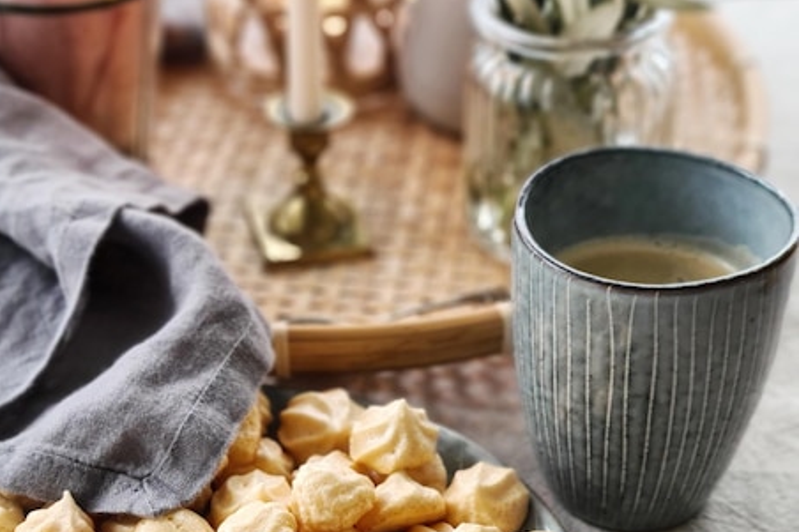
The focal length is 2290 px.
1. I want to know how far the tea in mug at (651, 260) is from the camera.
30.4 inches
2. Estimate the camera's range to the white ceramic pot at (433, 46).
36.7 inches
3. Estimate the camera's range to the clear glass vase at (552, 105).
33.6 inches
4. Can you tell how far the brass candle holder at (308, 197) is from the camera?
34.9 inches
